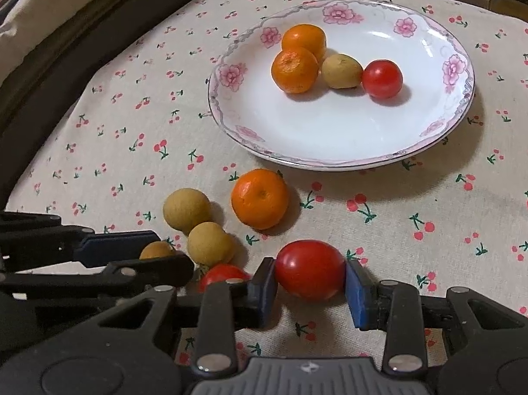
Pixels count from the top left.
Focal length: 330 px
- Is the white plate near [319, 129] down or up from the tan round fruit near [186, 208] as it appears in the image?
= up
- if the fingers only open to 0.014 m, is the mandarin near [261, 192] too wide for them? (yes/no)
= Yes.
- Compared to the tan round fruit near [186, 208], does the red tomato near [309, 269] lie to the left or the right in this wrist-camera image?
= right
- If someone slid the mandarin over to the red tomato near [309, 269], would it travel up or down in the frame?
= down
